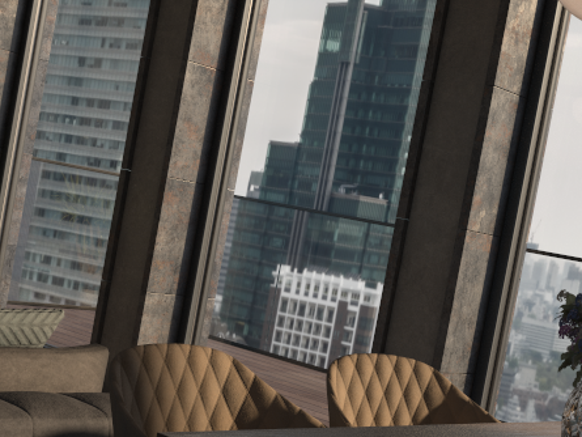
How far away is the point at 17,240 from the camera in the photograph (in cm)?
740

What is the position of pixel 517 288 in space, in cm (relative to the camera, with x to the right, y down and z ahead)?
(96, 30, 486)

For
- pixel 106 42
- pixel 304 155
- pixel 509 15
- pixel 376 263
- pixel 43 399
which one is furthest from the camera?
pixel 106 42

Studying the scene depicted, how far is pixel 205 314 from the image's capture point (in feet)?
20.2

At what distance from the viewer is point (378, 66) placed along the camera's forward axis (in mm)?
5550

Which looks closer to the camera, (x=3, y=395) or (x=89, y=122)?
(x=3, y=395)

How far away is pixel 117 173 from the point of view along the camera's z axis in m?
6.81

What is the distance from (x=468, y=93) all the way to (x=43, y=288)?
132 inches

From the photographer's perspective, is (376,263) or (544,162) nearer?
(544,162)

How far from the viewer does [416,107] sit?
16.3 feet

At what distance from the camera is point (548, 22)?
16.0ft

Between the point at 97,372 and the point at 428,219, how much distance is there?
2.12 metres

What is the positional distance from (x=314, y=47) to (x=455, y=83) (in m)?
1.16

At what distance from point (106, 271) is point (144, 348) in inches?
160

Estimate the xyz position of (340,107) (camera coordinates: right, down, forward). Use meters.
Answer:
(0.25, -0.54, 5.68)

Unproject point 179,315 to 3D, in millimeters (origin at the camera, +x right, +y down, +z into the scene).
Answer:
(-585, 521, 6228)

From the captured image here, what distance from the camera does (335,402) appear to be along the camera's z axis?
102 inches

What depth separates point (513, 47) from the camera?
477cm

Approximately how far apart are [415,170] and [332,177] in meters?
0.78

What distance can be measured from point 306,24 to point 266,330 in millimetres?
1555

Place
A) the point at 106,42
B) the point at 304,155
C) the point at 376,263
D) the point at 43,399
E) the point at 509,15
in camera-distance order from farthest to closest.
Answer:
the point at 106,42 → the point at 304,155 → the point at 376,263 → the point at 509,15 → the point at 43,399

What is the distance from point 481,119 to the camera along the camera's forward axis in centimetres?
473

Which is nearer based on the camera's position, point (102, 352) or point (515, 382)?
point (102, 352)
